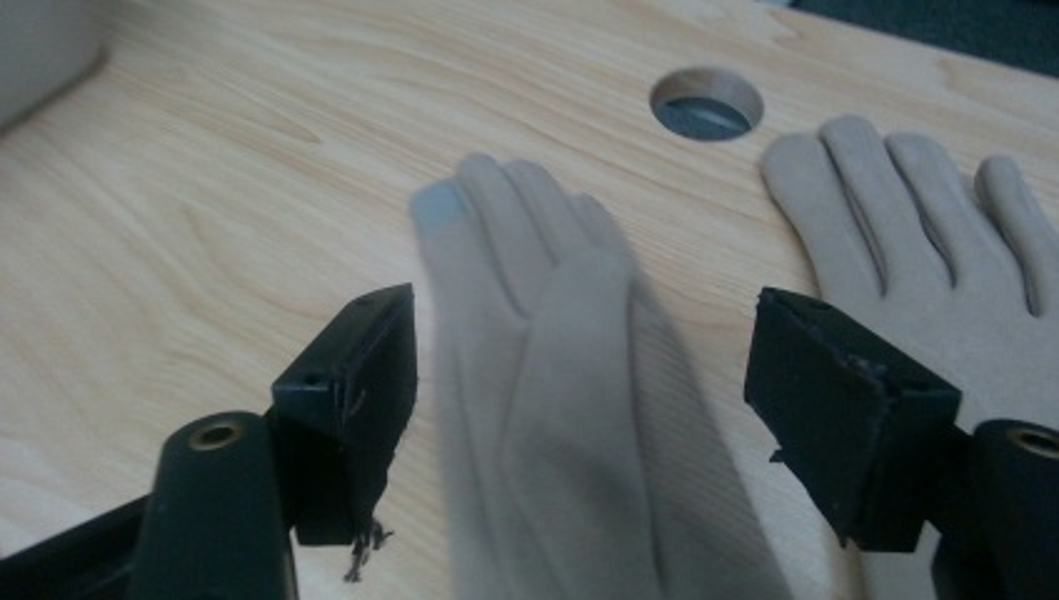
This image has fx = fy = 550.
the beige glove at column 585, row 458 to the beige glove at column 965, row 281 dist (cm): 13.0
